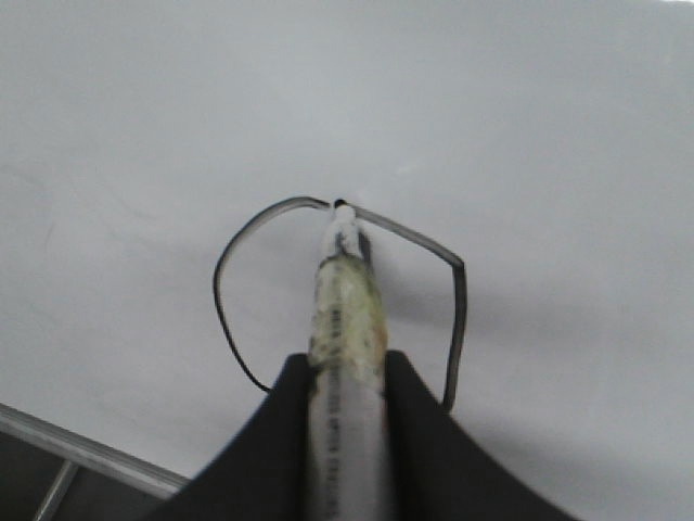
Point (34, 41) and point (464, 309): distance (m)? 0.164 metres.
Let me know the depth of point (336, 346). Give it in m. 0.099 metres.
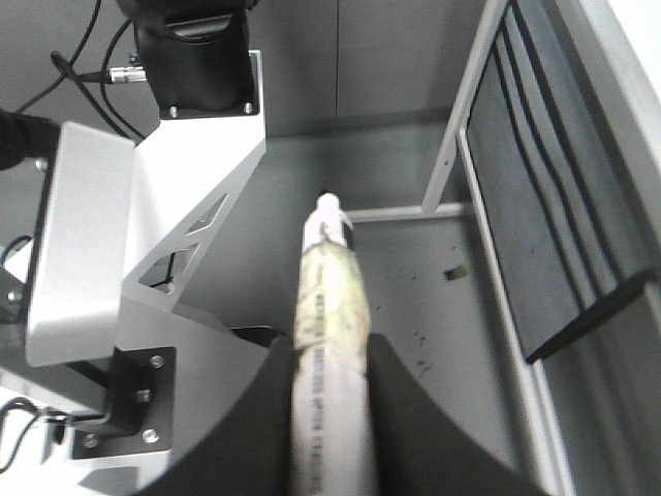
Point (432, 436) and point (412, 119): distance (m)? 1.274 metres.
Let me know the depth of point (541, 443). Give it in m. 0.635 metres.
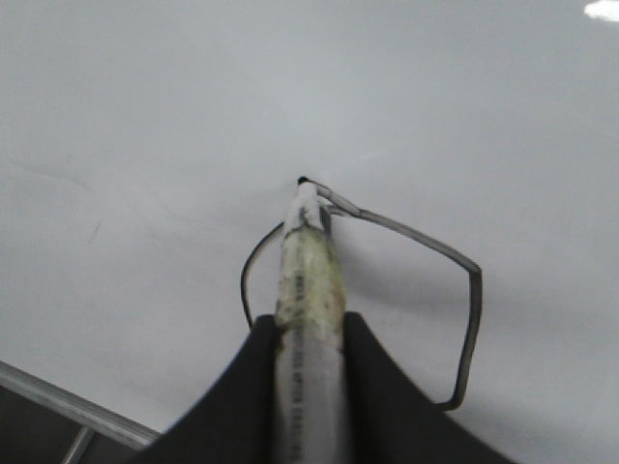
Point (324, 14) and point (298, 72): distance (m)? 0.019 metres.
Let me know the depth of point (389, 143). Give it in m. 0.148 metres.
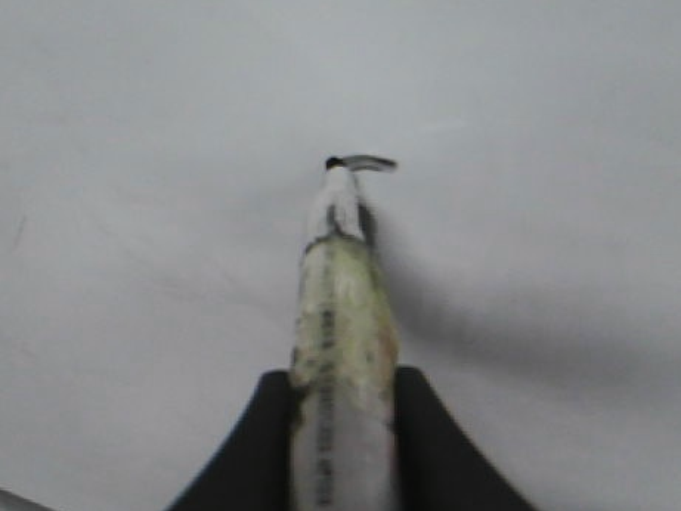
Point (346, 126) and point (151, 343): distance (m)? 0.098 metres.
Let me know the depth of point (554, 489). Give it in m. 0.182 metres.
